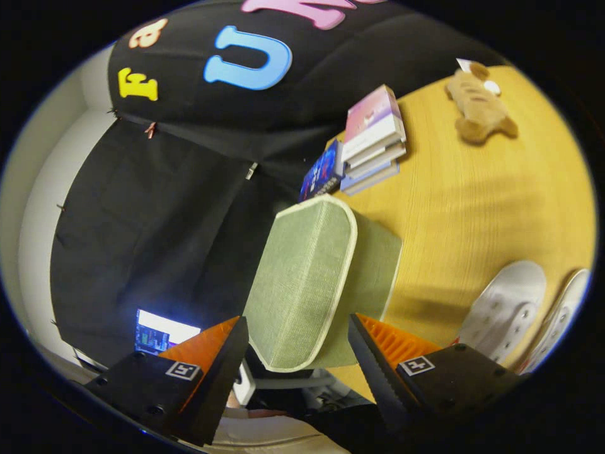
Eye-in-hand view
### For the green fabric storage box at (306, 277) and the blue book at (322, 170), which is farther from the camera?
blue book

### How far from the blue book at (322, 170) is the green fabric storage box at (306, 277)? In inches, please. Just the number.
17.1

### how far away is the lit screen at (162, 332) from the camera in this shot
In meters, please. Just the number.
0.659

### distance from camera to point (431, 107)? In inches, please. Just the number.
13.4

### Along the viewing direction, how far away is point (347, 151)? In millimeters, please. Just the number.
430

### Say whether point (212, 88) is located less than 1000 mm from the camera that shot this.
Yes

